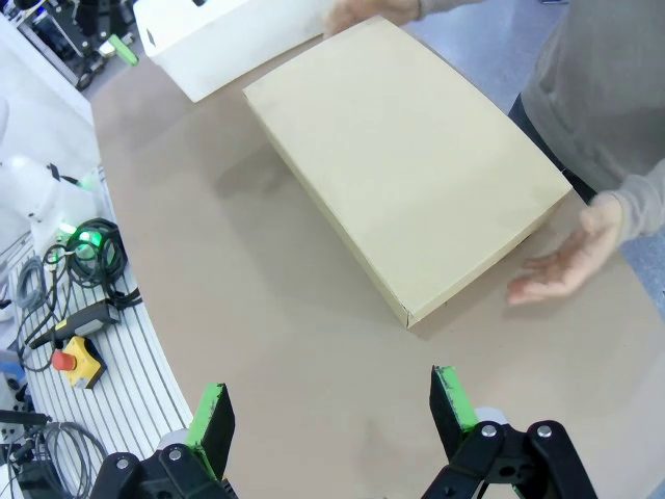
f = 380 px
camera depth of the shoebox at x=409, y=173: 361 millimeters
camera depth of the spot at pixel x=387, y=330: 440 millimeters
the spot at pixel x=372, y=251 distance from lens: 347 millimeters
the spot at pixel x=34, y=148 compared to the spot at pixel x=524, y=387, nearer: the spot at pixel x=524, y=387
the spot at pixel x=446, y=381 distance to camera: 118 millimeters
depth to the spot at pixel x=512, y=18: 1716 millimeters
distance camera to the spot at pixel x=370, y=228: 354 millimeters
